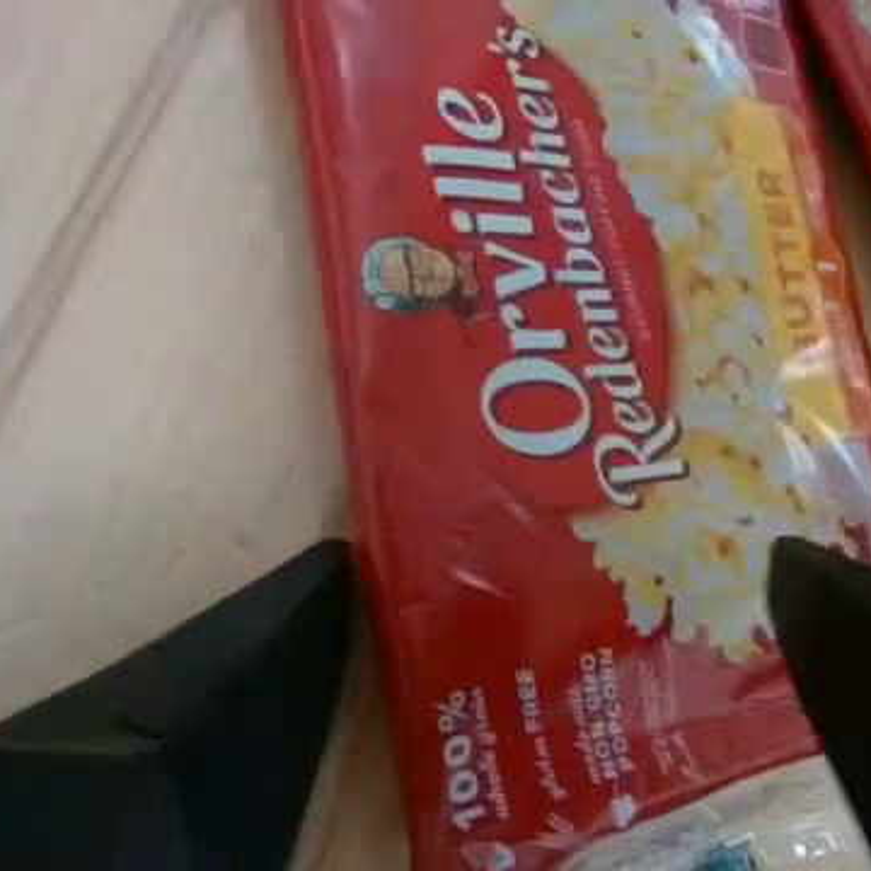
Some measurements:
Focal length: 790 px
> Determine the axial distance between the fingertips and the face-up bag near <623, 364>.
Something like 1.0 cm.
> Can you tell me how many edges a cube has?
Twelve edges
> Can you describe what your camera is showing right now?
A red plastic-wrapped packet of Orville Redenbacher's butter popcorn lies on a light wooden surface between my dark gripper fingers, with part of another red packet at the upper right.
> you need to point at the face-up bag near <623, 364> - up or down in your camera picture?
Head up to aim at the face-up bag near <623, 364>.
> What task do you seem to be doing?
Picking up a popcorn packet
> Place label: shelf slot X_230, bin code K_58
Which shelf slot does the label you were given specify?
The label specifies shelf slot X_230.
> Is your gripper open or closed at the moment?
It's open.
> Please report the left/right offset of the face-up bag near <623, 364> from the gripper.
0.9 cm right, roughly.
